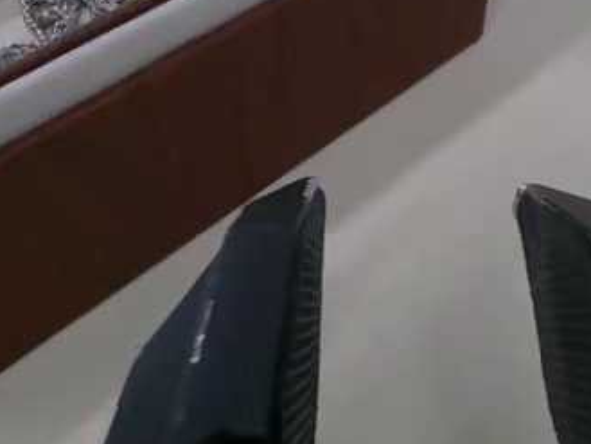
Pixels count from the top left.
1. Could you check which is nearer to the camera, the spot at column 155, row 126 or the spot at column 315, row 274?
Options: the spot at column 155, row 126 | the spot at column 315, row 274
the spot at column 315, row 274
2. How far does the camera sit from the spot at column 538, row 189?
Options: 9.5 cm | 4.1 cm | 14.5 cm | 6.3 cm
9.5 cm
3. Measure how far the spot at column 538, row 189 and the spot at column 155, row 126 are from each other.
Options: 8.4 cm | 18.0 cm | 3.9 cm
8.4 cm
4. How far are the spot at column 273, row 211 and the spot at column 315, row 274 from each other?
0.9 cm
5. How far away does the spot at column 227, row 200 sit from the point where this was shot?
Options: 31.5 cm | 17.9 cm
17.9 cm
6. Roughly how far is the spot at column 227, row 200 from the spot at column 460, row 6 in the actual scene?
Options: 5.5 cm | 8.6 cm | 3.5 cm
8.6 cm
